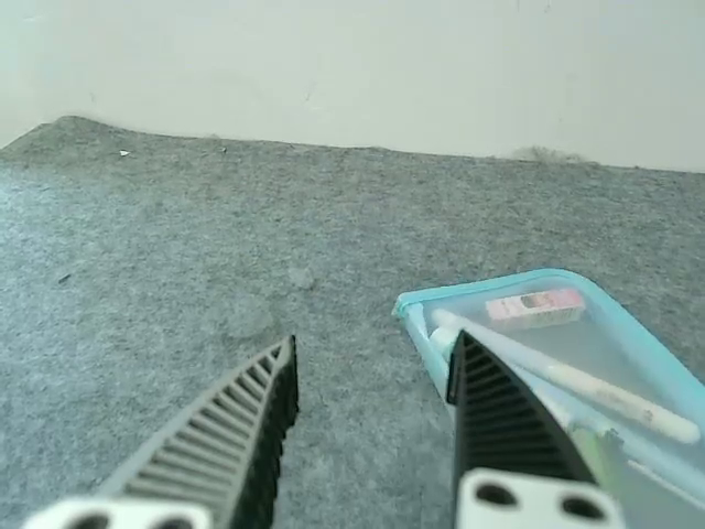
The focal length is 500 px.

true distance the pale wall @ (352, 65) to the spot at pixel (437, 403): 267 millimeters.
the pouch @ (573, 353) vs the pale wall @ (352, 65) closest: The pouch.
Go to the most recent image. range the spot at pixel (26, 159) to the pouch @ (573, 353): 429 millimeters.
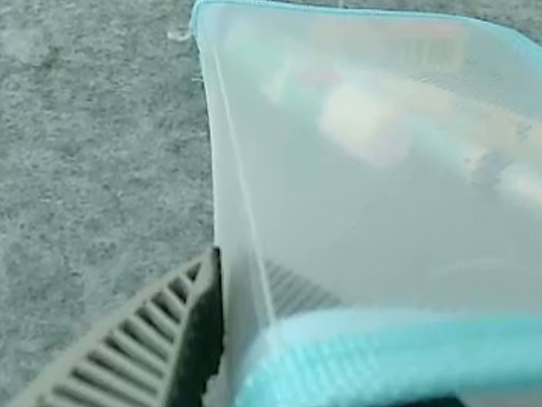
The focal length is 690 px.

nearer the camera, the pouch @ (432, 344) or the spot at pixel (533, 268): The pouch @ (432, 344).
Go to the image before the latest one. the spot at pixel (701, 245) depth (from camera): 316 millimeters.
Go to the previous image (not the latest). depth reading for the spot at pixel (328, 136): 425 millimeters.
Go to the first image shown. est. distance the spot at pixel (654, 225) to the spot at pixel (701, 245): 29 millimeters.
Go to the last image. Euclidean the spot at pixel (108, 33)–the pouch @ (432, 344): 193 millimeters.
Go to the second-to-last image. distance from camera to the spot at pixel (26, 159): 407 millimeters.
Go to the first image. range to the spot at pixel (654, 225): 331 millimeters.
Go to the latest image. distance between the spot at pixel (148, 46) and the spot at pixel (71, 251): 83 millimeters.
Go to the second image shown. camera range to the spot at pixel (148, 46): 248 millimeters.
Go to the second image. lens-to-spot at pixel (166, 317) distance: 117 millimeters.
